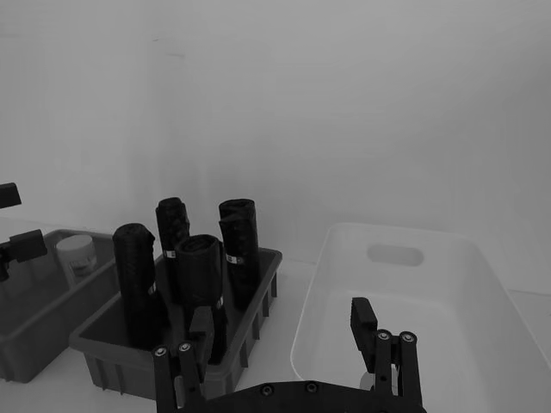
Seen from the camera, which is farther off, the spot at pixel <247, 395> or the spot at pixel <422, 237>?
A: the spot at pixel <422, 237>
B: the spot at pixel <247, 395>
A

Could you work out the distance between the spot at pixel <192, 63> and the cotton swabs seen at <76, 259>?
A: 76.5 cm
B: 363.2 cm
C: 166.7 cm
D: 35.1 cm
D

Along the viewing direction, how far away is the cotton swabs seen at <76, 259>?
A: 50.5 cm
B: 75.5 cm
A

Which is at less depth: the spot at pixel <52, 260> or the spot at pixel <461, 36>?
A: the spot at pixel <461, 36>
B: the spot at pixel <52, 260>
A

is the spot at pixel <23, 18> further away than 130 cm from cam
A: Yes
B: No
B

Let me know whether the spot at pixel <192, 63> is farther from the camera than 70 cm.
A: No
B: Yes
A

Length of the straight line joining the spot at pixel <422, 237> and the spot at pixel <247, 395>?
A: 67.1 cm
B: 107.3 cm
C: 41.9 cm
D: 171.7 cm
C

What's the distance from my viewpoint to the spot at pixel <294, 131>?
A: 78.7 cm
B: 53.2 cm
B

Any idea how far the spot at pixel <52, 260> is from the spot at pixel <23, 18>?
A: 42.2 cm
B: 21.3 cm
A

